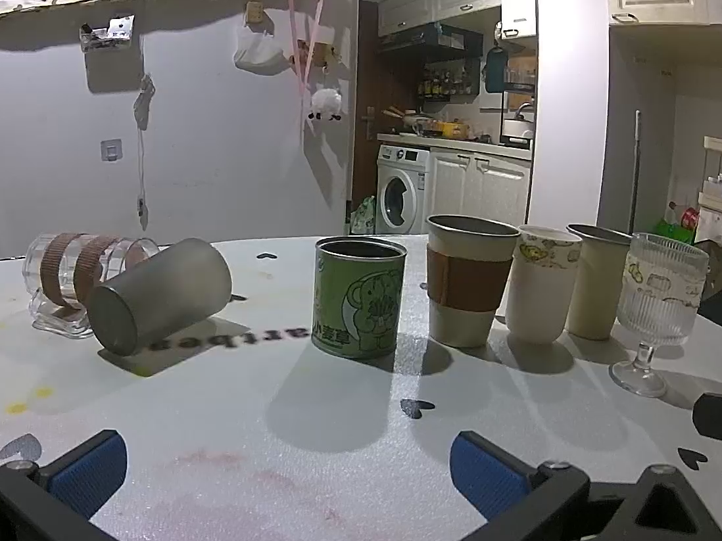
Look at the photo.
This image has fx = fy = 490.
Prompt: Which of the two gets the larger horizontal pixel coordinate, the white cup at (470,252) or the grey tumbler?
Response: The white cup

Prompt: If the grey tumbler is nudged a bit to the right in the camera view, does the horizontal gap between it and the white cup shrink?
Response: Yes

